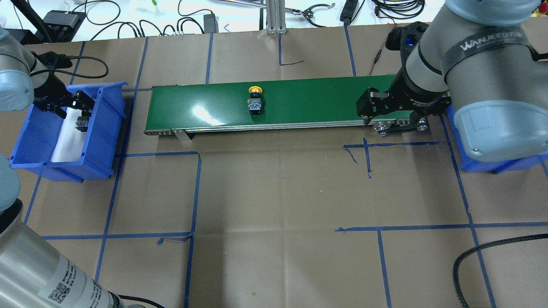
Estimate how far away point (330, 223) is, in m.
0.790
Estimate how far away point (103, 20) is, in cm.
127.9
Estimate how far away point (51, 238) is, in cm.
81.4
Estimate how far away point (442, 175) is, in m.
0.829
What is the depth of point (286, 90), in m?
0.890
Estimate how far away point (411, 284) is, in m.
0.720
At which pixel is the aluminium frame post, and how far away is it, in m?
(275, 10), 0.978 m
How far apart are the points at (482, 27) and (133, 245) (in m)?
0.852
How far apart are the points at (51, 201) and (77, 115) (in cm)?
27.2
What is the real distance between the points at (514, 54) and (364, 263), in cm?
59.0
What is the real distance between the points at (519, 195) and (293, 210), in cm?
60.4
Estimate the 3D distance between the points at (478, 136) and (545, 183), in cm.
74.3
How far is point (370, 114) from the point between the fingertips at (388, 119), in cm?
7.0
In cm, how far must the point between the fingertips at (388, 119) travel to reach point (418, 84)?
18.0
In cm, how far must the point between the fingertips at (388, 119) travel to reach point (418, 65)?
20.5
